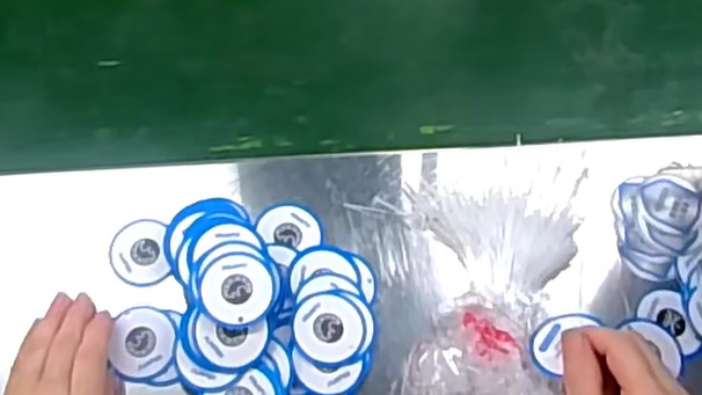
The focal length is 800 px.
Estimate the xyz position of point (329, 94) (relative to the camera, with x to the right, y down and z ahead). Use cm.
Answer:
(-1.7, -8.1, 62.7)

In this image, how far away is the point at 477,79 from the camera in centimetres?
64.8

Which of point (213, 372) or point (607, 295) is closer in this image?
point (213, 372)

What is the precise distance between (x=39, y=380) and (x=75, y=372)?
2.1cm

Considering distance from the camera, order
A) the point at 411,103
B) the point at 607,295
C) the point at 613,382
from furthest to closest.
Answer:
the point at 411,103 → the point at 607,295 → the point at 613,382

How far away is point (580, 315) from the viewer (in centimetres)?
52.5

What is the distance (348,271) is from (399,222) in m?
0.053

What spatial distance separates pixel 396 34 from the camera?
0.655 m

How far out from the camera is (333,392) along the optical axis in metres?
0.506

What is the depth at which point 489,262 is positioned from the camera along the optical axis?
545 millimetres

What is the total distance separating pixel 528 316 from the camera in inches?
20.54

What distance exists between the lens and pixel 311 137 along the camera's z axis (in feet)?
2.001

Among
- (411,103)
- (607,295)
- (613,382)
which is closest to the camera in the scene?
(613,382)

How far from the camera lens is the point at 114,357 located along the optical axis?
50.0 centimetres

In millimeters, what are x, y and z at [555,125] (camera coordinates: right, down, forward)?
(159, -57, 637)

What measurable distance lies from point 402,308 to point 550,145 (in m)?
0.170

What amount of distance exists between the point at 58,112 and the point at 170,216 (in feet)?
0.466

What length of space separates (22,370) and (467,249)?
0.962 ft

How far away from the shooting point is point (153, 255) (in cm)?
53.3

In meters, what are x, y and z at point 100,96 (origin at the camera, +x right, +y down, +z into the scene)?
(-0.197, -0.079, 0.612)

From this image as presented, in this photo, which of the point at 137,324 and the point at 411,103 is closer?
the point at 137,324

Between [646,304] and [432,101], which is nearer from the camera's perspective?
[646,304]

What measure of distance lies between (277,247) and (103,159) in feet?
0.504
